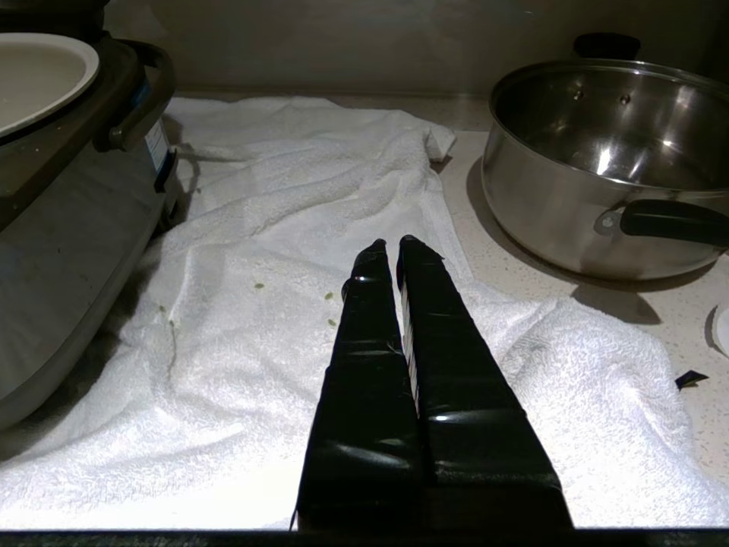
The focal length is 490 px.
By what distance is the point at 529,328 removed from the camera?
31.0 cm

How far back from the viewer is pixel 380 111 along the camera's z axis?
1.882 ft

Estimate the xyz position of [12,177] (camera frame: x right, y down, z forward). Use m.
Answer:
(-0.196, -0.054, 0.267)

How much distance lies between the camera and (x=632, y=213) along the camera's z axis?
0.293m

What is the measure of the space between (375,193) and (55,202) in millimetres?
282

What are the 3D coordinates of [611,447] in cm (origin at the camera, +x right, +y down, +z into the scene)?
(12.8, 9.0, 25.1)

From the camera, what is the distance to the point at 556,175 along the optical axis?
359 millimetres

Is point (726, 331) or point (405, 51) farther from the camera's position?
point (405, 51)

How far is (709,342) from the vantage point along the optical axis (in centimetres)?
36.7

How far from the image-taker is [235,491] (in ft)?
0.932

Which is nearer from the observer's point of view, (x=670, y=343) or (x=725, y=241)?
(x=725, y=241)

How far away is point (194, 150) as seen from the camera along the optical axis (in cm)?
55.7

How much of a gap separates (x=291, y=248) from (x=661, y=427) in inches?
12.20

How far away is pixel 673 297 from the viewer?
399mm

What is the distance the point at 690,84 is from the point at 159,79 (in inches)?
18.55

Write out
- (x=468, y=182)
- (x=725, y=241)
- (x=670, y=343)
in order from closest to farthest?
1. (x=725, y=241)
2. (x=670, y=343)
3. (x=468, y=182)

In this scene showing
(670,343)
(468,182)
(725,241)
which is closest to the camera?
(725,241)

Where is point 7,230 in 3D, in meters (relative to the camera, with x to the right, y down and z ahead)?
(-0.189, -0.023, 0.254)

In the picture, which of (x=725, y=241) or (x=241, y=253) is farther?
(x=241, y=253)

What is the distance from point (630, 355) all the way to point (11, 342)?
348mm

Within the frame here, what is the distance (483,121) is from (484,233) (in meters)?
0.203

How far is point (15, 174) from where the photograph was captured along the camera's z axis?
0.270m

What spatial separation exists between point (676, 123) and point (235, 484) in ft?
1.637
